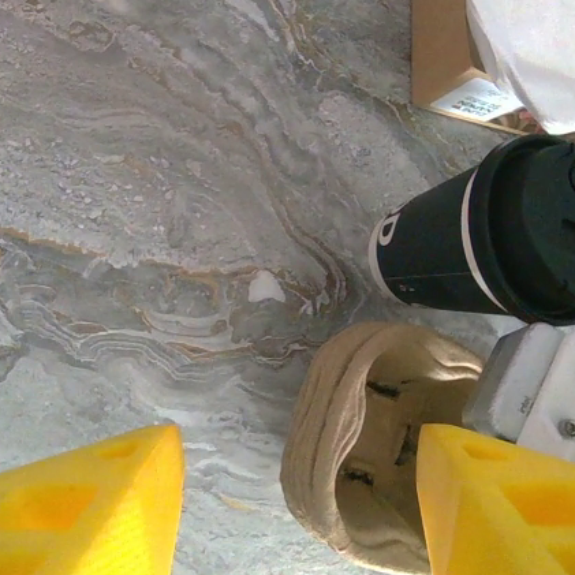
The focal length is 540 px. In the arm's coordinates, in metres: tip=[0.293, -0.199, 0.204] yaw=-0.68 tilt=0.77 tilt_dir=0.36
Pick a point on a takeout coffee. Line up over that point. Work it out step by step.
Takeout coffee: at (506, 247)
Spot straight below the gripper: (128, 394)
Gap right in the picture: about 0.132 m
Gap up in the picture: about 0.063 m
Picture right, in the arm's axes = (cos(yaw), sin(yaw)) = (cos(-0.68), sin(-0.68)) = (0.778, -0.629)
Picture up, in the arm's axes = (-sin(yaw), cos(yaw)) = (0.629, 0.778)
Move = gap right * picture right + gap up * picture up = 0.132 * (0.778, -0.629) + 0.063 * (0.629, 0.778) = (0.142, -0.034) m
Goal = tip + move = (0.293, -0.199) + (0.142, -0.034) = (0.435, -0.233) m
Distance to move = sqrt(0.142^2 + (-0.034)^2) = 0.146 m
Lined up before the move (within 0.02 m)? 0.146 >= 0.02, so no
